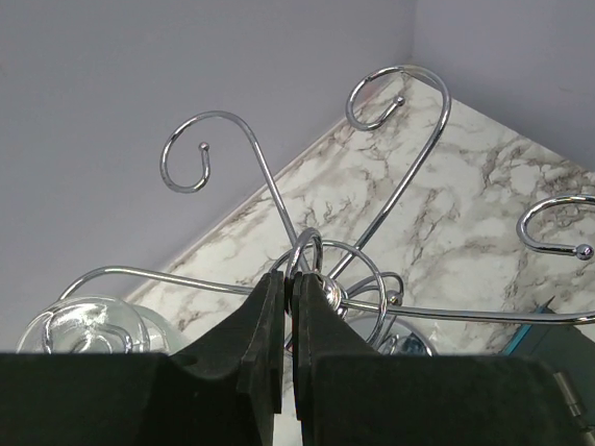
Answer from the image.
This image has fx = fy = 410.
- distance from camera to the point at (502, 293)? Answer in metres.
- about 0.499 metres
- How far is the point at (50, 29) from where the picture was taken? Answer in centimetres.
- about 31.6 centimetres
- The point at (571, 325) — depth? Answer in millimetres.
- about 427 millimetres
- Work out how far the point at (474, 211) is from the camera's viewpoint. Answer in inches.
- about 22.1 inches
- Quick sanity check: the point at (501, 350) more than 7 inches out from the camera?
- yes
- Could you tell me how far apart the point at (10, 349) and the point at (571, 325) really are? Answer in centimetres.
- about 62.9 centimetres
